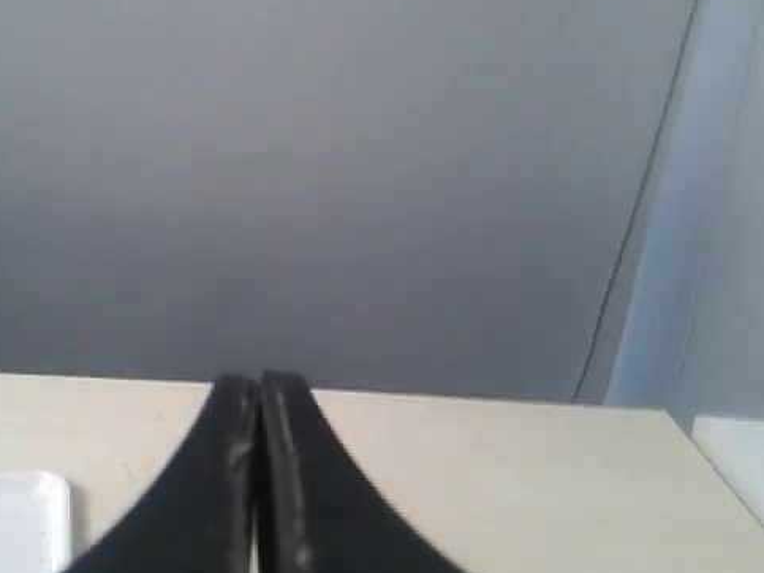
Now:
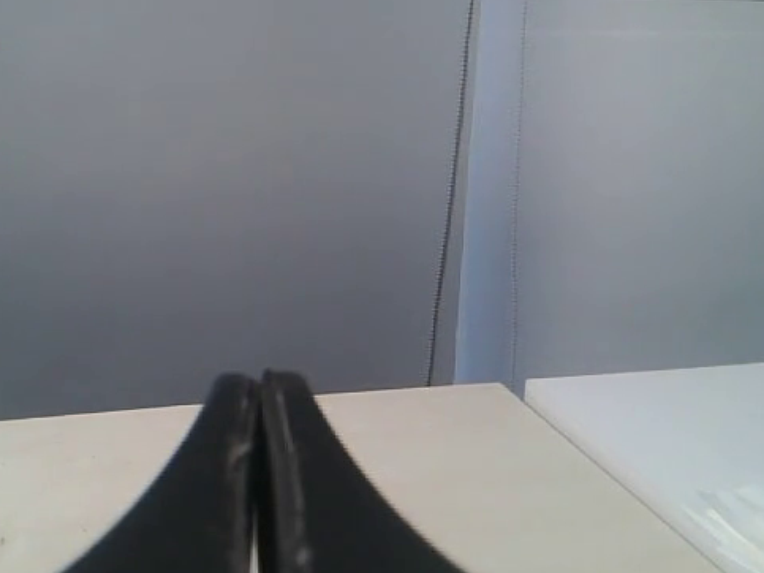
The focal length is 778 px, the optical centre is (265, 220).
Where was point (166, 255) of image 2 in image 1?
[331, 225]
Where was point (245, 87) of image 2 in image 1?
[431, 67]
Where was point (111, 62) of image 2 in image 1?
[298, 34]
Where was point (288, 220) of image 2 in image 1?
[457, 204]
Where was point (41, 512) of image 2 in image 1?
hidden
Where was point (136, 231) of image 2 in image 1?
[304, 199]
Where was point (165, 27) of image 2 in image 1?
[356, 1]
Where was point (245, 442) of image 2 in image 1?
on the gripper
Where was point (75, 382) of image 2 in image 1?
[233, 329]
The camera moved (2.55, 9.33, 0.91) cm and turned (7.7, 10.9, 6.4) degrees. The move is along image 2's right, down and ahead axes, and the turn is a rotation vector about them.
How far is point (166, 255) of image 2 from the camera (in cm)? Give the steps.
Same point in image 1: (331, 225)
Lens distortion: small
Without the rotation = (331, 225) rotated by (-7.7, -10.9, -6.4) degrees = (189, 331)
Shift in y = 331 − 255 = 76 px
Pixels from centre = 331 − 220 = 111 px
Depth = (focal length × move down − pixels from centre × move ahead) / shift = (778 × 9.33 − 111 × 0.91) / 76 = (7258.74 − 101.01) / 76 = 7157.73 / 76 = 94.2 cm
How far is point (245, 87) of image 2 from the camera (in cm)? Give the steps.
Same point in image 1: (431, 67)
Lens distortion: small
Without the rotation = (431, 67) rotated by (-7.7, -10.9, -6.4) degrees = (267, 167)
Shift in y = 167 − 87 = 80 px
Pixels from centre = 167 − 220 = -53 px
Depth = (focal length × move down − pixels from centre × move ahead) / shift = (778 × 9.33 − (-53) × 0.91) / 80 = (7258.74 − (-48.23)) / 80 = 7306.97 / 80 = 91.3 cm
